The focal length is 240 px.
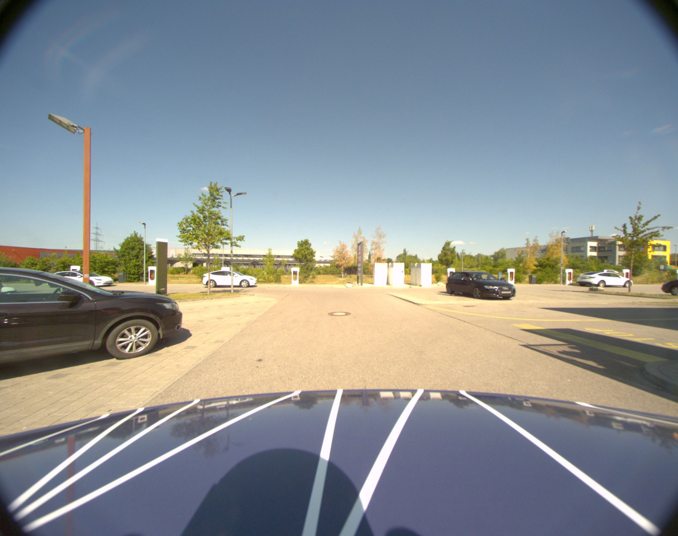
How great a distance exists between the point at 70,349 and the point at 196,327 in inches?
134

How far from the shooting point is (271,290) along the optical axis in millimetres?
19384

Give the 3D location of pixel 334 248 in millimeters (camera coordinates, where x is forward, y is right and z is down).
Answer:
(41597, -1058, -3862)

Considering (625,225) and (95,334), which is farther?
(625,225)

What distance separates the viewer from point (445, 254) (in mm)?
35173

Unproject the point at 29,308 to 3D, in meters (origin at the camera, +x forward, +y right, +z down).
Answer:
(4.33, -5.65, 0.69)

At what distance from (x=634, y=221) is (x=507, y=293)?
10.8 metres

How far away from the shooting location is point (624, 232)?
14336mm

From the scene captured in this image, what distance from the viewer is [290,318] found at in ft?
26.5

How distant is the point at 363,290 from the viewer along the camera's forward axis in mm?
18945

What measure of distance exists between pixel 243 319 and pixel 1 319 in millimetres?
5230

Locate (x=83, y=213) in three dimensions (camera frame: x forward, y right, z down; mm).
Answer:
(7396, -7970, -1779)

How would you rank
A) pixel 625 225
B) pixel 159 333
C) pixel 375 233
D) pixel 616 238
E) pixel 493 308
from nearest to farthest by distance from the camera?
pixel 159 333 < pixel 493 308 < pixel 625 225 < pixel 616 238 < pixel 375 233

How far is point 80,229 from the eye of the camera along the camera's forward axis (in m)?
7.32

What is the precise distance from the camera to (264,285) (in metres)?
24.7

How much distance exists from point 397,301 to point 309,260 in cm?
2027

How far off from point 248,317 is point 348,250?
33.9 m

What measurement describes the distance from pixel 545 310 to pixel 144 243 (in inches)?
1497

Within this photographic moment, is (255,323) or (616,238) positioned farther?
(616,238)

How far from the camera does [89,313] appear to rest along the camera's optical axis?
12.4 ft

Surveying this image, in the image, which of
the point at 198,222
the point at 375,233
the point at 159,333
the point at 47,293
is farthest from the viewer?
the point at 375,233

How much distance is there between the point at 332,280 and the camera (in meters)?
30.6

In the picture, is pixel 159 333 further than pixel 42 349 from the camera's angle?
Yes
